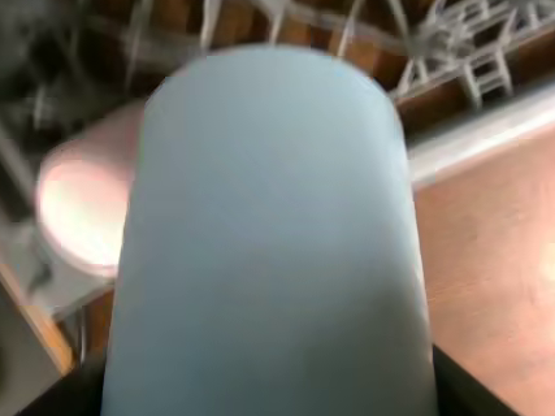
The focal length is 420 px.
Q: From where this photo was taken, how far away is the small pale-blue cup at (269,233)? Roughly is fine.
A: 6 cm
Q: How far back from the lens is the surface at (165,130)? Roughly is fine.
A: 8 cm
Q: If I'm looking through this camera, how far away is the surface at (328,146)? Roughly is fine.
A: 7 cm
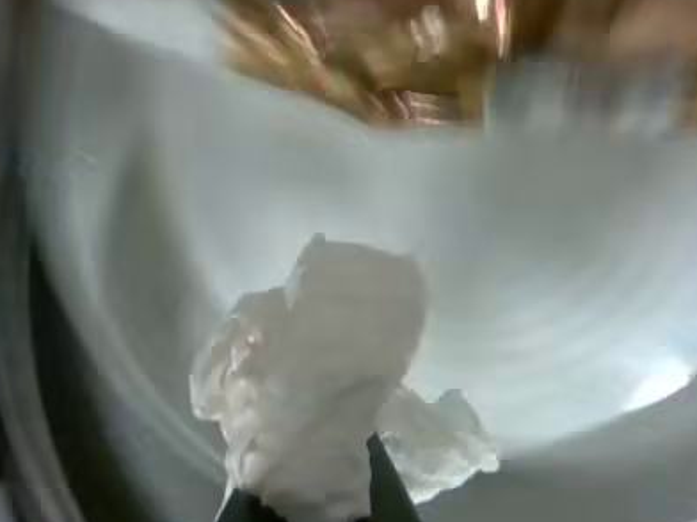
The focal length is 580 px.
Q: From where this photo was taken, how far away is the surface at (79,334)? Roughly is fine.
A: 15 cm
Q: How far back from the lens is the surface at (504,371)? Roughly is fine.
A: 15 cm
Q: If I'm looking through this camera, how far away is the surface at (120,119)? Roughly is fine.
A: 13 cm
